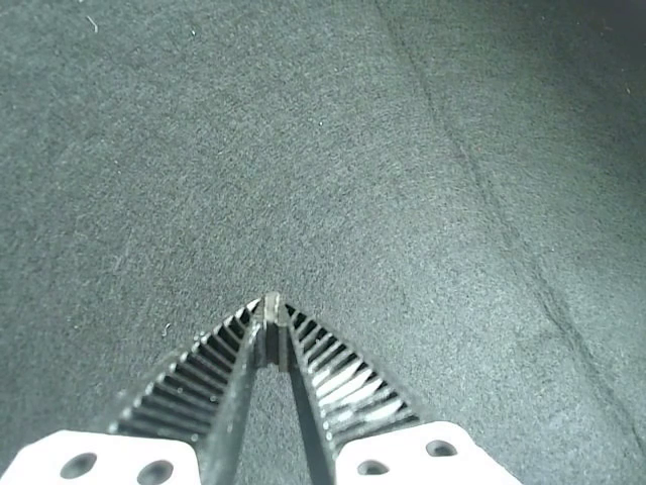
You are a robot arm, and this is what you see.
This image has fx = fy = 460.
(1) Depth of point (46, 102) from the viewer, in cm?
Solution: 18.0 cm
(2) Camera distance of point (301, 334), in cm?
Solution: 11.2 cm
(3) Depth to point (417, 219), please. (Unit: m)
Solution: 0.205 m
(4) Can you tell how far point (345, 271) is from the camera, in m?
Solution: 0.186 m
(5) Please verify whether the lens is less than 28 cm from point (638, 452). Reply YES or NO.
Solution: YES
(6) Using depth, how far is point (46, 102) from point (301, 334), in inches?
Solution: 5.6 in
